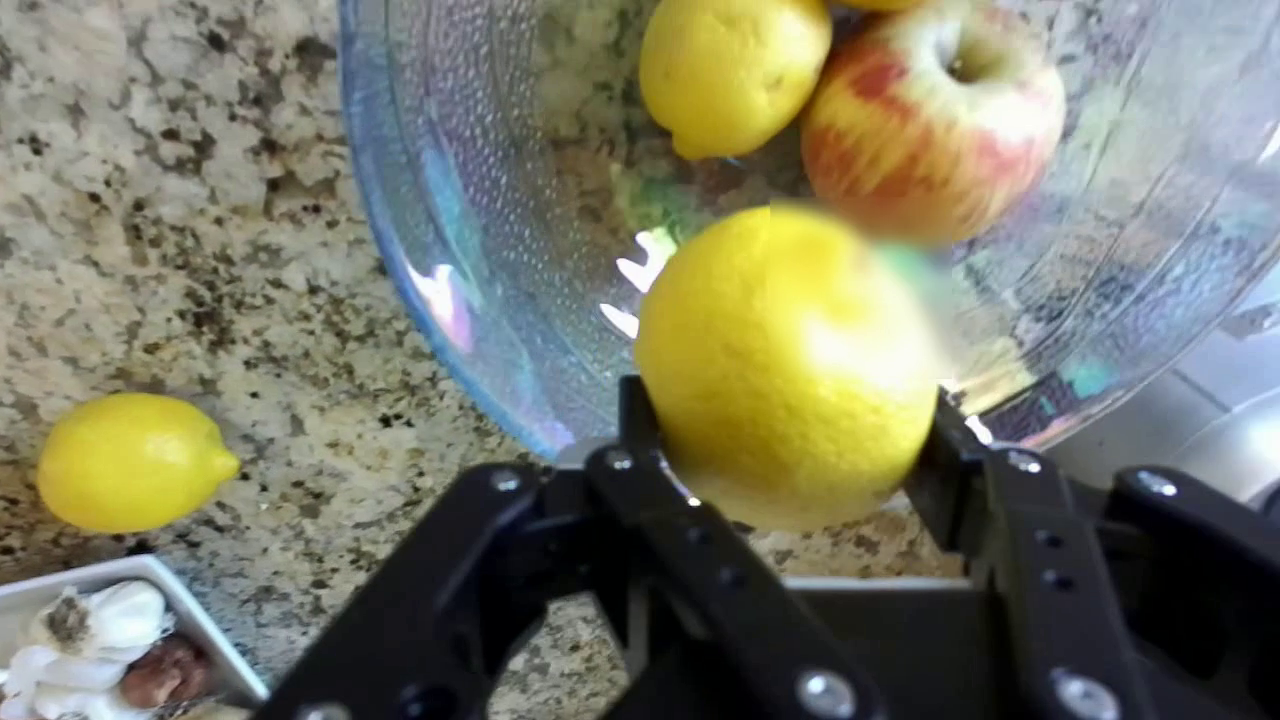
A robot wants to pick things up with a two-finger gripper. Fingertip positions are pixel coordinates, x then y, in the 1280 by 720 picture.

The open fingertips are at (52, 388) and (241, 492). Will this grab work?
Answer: Yes

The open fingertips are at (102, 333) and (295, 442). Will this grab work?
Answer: No

